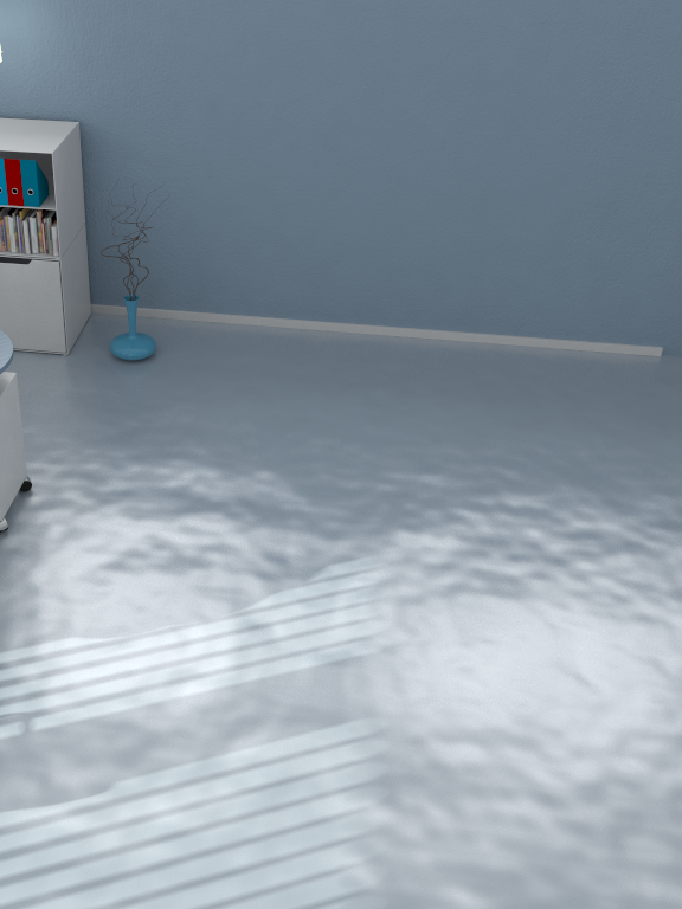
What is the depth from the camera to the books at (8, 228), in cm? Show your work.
Edges: (6, 209), (10, 252)
Actual span parallel to the image plane ≈ 23.0 cm
Apparent span = sqrt((10 - 6)^2 + (252 - 209)^2) = 43 px
Focal length ≈ 1050 px
Distance = focal length * actual span / apparent span = 1050 * 23.0 / 43 = 561.6 cm
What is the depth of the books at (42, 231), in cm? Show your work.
Edges: (40, 209), (43, 253)
Actual span parallel to the image plane ≈ 23.1 cm
Apparent span = sqrt((43 - 40)^2 + (253 - 209)^2) = 44 px
Distance = focal length * actual span / apparent span = 1050 * 23.1 / 44 = 551.2 cm
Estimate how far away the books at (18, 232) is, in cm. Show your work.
Edges: (18, 212), (18, 252)
Actual span parallel to the image plane ≈ 21.4 cm
Apparent span = 252 - 212 = 40 px
Distance = focal length * actual span / apparent span = 1050 * 21.4 / 40 = 561.8 cm
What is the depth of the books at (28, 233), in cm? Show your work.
Edges: (29, 212), (32, 254)
Actual span parallel to the image plane ≈ 22.3 cm
Apparent span = sqrt((32 - 29)^2 + (254 - 212)^2) = 42 px
Distance = focal length * actual span / apparent span = 1050 * 22.3 / 42 = 557.5 cm
